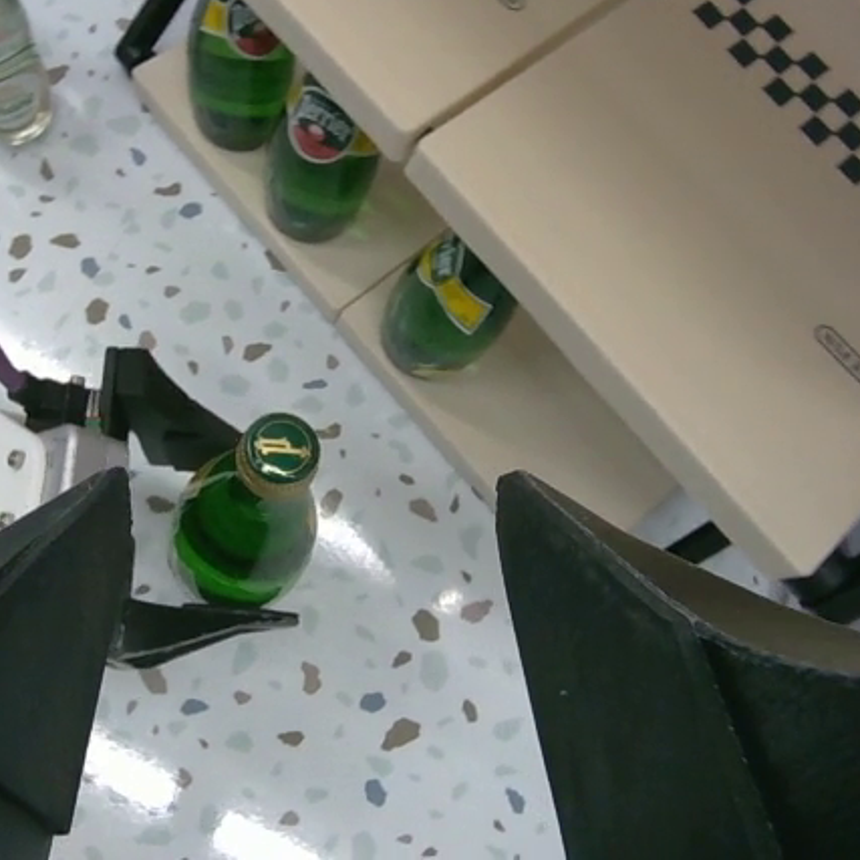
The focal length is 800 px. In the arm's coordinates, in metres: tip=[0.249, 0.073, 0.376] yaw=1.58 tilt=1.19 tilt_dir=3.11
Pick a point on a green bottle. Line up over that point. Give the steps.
Green bottle: at (246, 516)
Spot straight below the gripper: (269, 569)
Offset right in the picture ≈ -0.010 m
Offset up in the picture ≈ 0.018 m
Picture right, in the arm's axes = (cos(yaw), sin(yaw)) = (cos(1.58), sin(1.58)) = (-0.009, 1.000)
Picture up, in the arm's axes = (-sin(yaw), cos(yaw)) = (-1.000, -0.009)
Move = offset right · picture right + offset up · picture up = -0.010 · (-0.009, 1.000) + 0.018 · (-1.000, -0.009) = (-0.018, -0.010) m
Goal = tip + move = (0.249, 0.073) + (-0.018, -0.010) = (0.231, 0.063) m
Distance to move = √((-0.018)² + (-0.010)²) = 0.021 m
Lined up before moving (within 0.02 m)? 0.021 ≥ 0.02, so no
